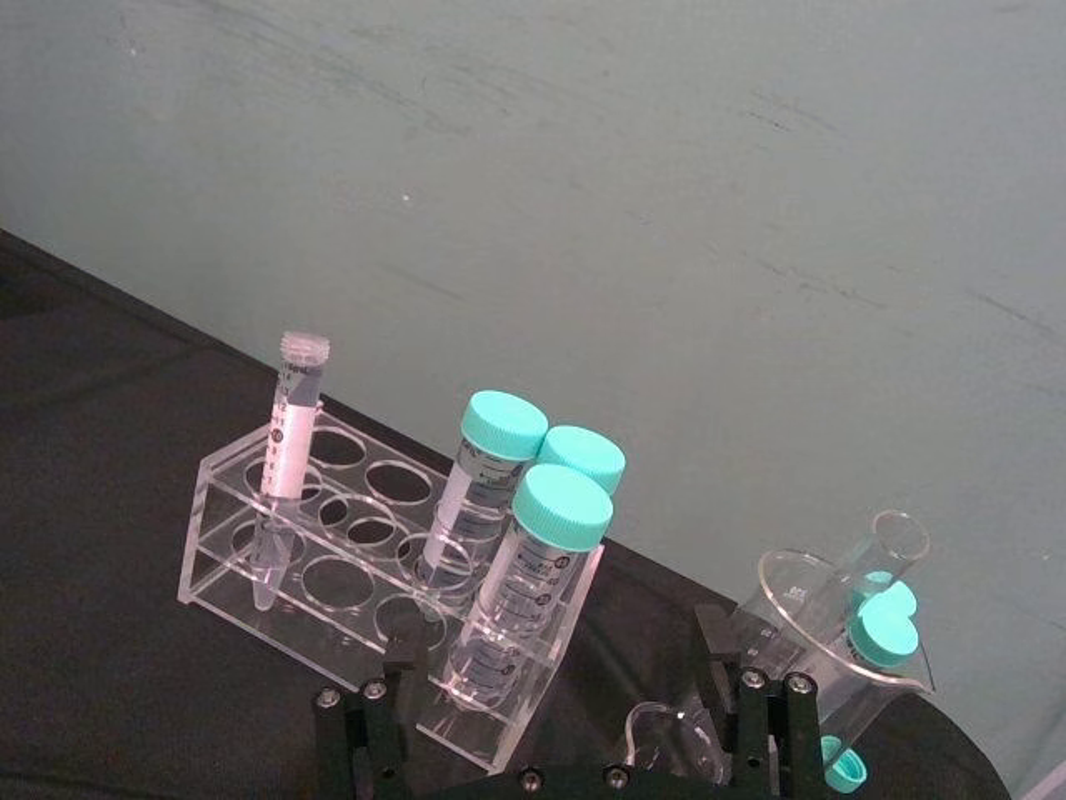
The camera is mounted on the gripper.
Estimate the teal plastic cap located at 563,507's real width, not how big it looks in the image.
3.2 cm
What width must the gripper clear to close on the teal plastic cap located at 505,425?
3.1 cm
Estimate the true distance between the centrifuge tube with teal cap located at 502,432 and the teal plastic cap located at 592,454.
3.7 cm
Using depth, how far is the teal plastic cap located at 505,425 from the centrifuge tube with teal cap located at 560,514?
4.9 cm
